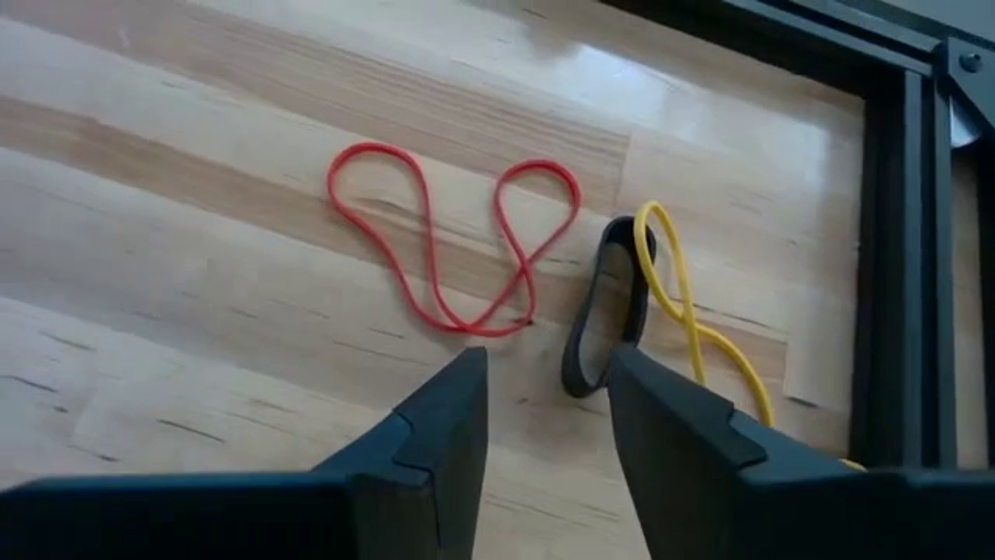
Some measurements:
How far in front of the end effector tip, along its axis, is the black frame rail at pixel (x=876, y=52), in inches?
~5.5 inches.

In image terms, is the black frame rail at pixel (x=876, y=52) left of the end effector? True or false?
False.

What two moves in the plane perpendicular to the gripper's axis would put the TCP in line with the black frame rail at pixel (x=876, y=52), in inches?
Right 5.7 inches and up 2.9 inches.

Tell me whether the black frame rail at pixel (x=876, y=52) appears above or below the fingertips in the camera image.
Above.

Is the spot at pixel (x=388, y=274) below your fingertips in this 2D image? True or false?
False.

